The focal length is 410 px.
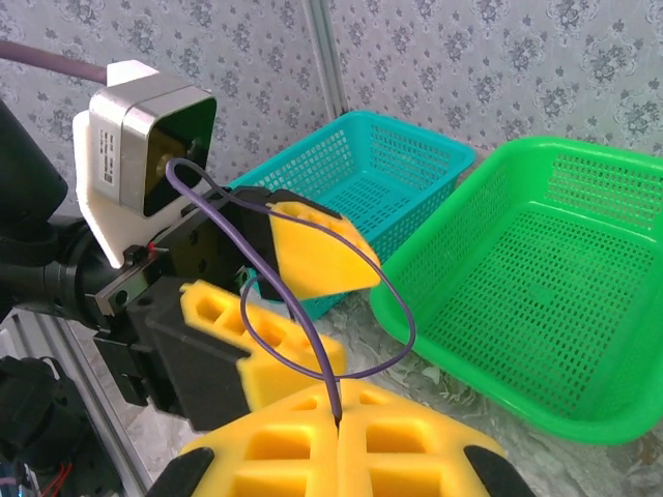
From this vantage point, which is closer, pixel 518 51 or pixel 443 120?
pixel 518 51

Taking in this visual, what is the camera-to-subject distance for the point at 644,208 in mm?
500

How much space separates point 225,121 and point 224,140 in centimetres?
3.7

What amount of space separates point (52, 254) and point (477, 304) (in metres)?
0.442

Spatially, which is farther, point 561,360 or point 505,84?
point 505,84

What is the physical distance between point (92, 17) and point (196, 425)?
661 millimetres

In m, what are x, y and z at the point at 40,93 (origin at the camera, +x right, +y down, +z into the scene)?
(-0.421, -0.224, 0.577)

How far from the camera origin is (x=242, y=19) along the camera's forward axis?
2.417ft

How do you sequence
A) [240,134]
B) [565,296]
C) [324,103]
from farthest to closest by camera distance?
[324,103] → [240,134] → [565,296]

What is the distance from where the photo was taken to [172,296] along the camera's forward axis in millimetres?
146

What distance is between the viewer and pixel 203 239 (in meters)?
0.187

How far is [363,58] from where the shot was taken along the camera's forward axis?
2.740 ft

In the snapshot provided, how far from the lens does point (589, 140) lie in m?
0.606

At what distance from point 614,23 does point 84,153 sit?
616 millimetres

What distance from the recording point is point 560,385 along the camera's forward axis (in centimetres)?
40.9

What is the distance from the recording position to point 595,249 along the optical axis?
0.516 metres

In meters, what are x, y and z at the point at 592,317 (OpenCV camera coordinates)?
(0.293, 0.077, 0.454)

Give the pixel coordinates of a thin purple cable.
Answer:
(333, 397)
